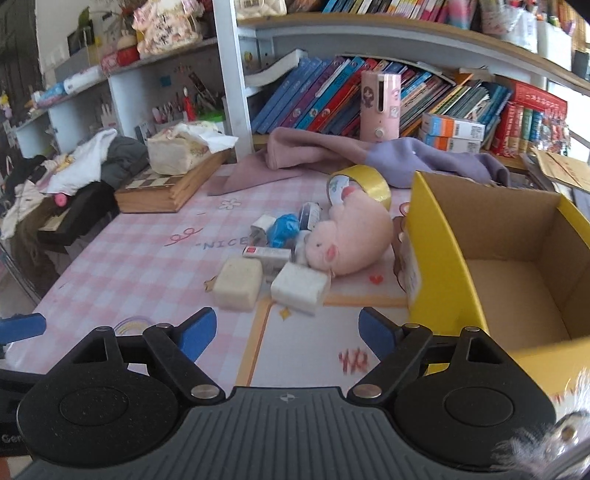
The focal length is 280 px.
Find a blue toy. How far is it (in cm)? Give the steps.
Pixel: (281, 227)
Edges: (268, 243), (297, 218)
Span in the image = sqrt((297 - 268)^2 + (243 - 218)^2) = 38 px
Real span: about 4.8 cm
Distance from the camera = focal length * real span / span in the image = 280 * 4.8 / 38 = 35.4 cm
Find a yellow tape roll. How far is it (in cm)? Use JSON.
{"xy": [363, 184], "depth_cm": 33.2}
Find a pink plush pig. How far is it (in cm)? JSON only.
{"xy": [350, 236], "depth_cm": 28.8}
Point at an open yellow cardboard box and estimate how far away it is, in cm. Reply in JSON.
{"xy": [435, 251], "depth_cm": 20.1}
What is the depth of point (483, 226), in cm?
28.0
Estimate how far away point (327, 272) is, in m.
0.293
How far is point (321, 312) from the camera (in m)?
0.281
